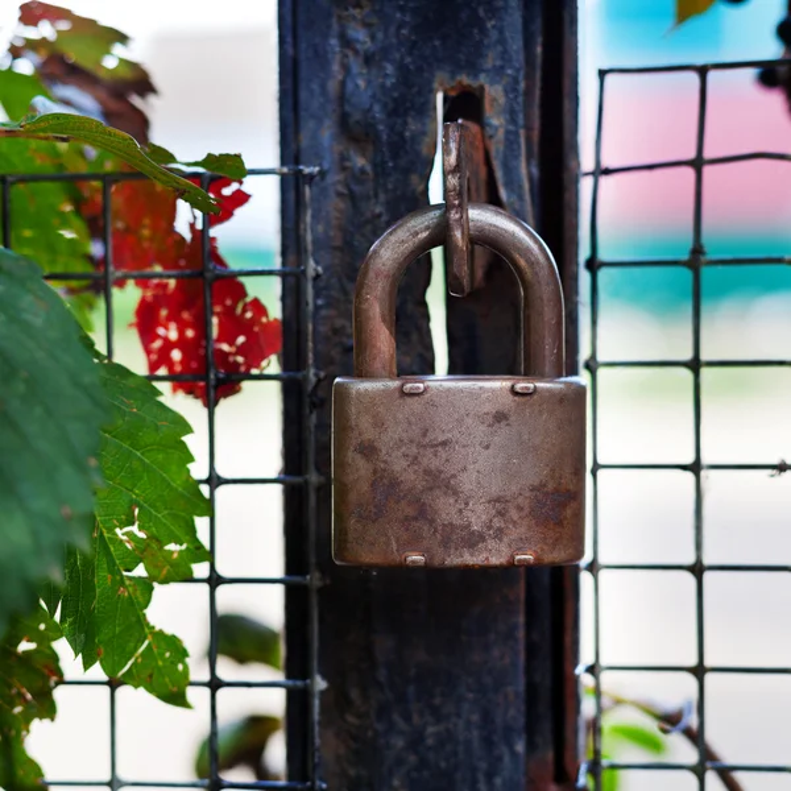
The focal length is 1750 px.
the padlock seen at (459, 426) width, estimated: 5.9 centimeters
the padlock seen at (459, 426) major axis length: 8.6 centimeters
the padlock seen at (459, 426)/the red leaf seen at (187, 327) closer to camera: the padlock
